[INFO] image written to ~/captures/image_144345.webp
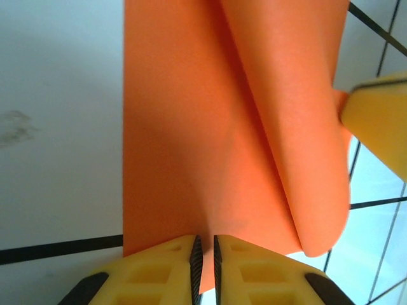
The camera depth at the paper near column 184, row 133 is 0.078 meters.
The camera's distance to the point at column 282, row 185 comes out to 0.105 meters.
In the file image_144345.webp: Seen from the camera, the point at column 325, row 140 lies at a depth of 0.089 meters.
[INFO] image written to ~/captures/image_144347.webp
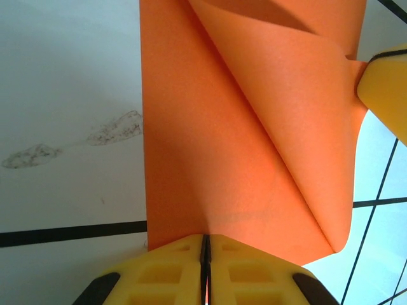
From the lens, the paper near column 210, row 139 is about 0.082 meters away.
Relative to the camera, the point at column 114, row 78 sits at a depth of 0.063 meters.
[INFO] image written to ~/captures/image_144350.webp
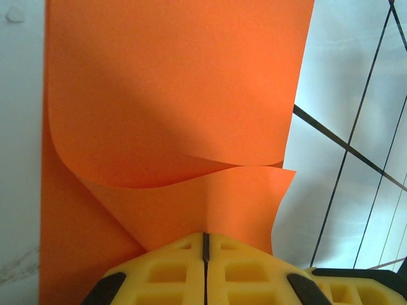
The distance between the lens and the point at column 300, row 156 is 0.130 meters.
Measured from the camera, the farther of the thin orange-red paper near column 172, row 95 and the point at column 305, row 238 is the point at column 305, row 238.
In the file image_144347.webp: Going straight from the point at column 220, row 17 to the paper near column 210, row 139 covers 0.035 meters.
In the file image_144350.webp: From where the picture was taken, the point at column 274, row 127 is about 0.109 meters away.
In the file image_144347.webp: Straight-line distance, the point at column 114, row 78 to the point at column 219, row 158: 0.041 meters.
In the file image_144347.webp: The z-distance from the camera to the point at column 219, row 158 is 0.086 meters.
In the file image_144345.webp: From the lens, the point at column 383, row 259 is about 0.220 meters away.
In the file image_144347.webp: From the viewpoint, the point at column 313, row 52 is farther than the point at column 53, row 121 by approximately 0.023 meters.
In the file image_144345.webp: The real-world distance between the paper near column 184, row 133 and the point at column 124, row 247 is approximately 0.040 meters.
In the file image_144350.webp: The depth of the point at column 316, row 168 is 0.144 meters.
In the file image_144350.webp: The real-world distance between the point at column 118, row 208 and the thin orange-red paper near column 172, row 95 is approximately 0.036 meters.
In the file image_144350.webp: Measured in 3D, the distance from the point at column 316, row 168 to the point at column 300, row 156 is 0.021 meters.
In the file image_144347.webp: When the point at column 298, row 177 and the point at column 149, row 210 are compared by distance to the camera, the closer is the point at column 149, row 210.
